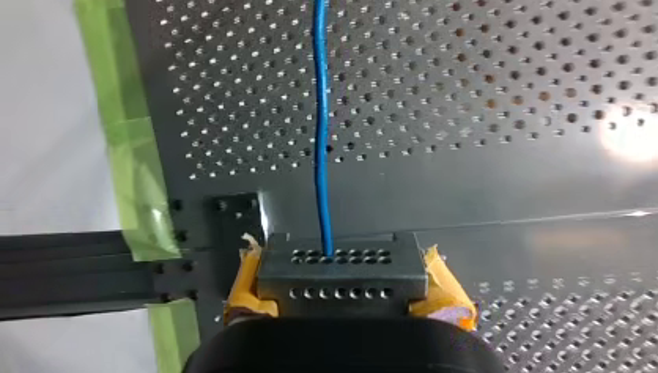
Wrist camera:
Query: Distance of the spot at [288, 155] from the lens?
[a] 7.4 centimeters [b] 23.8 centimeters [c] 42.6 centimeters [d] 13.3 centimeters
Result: c
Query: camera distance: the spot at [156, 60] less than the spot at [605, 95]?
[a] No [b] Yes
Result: a
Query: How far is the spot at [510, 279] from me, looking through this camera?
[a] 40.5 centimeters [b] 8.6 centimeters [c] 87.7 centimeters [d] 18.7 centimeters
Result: a
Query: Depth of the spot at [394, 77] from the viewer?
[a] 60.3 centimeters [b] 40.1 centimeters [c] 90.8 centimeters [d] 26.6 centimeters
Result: b
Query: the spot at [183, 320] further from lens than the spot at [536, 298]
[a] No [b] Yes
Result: b
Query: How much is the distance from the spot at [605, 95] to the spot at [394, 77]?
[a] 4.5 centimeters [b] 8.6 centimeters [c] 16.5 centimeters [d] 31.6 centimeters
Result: c
